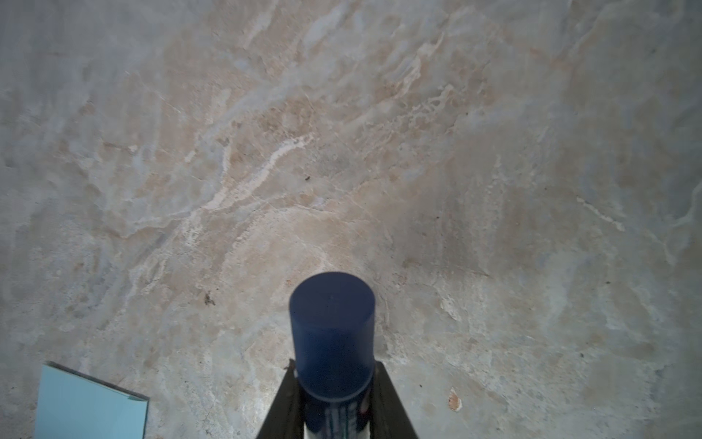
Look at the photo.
What would you say the width of the dark blue cap at pixel (332, 300) is? [metres] Round it. ~0.02 metres.
Estimate depth: the dark blue cap at pixel (332, 300). [metres] Round it. ~0.07 metres.
How far is the envelope at pixel (81, 409) from me, looking through this camera? [metres] Round it. ~0.21 metres.
